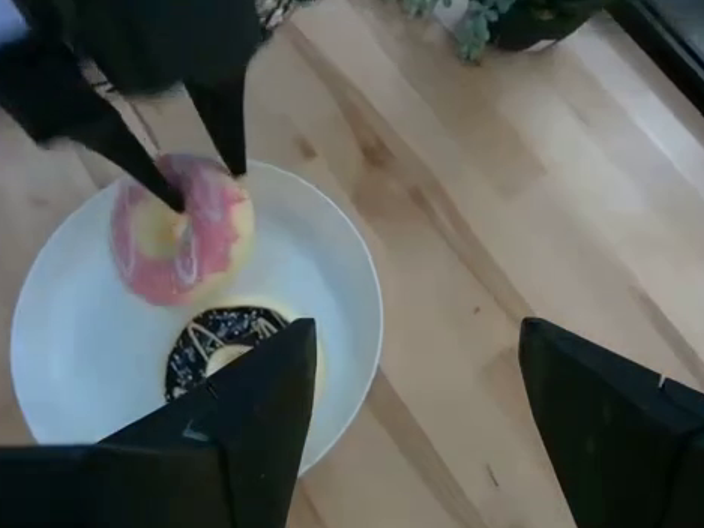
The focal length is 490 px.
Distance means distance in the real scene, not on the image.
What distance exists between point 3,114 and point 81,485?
37.0 cm

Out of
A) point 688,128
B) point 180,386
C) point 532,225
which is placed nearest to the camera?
point 180,386

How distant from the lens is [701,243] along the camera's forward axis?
1.039 ft

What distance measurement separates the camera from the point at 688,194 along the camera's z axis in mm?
328

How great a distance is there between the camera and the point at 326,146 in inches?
12.89

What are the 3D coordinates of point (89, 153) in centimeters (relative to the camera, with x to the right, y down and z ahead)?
(-16.6, -7.0, 31.8)

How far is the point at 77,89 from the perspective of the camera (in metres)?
0.174

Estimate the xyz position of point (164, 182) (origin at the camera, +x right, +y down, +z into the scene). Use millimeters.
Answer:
(-87, -38, 232)

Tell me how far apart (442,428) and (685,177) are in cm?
25.0

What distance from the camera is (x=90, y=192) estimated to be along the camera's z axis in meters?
0.310

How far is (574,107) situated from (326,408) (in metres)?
0.274

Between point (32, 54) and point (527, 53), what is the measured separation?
0.320 m

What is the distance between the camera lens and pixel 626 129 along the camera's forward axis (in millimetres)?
342

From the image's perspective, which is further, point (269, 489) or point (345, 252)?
point (345, 252)

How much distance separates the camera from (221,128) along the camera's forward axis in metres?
0.234

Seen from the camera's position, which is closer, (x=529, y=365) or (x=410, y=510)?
(x=529, y=365)

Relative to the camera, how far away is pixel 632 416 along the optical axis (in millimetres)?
65

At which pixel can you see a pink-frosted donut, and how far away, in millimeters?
(183,231), 253 millimeters
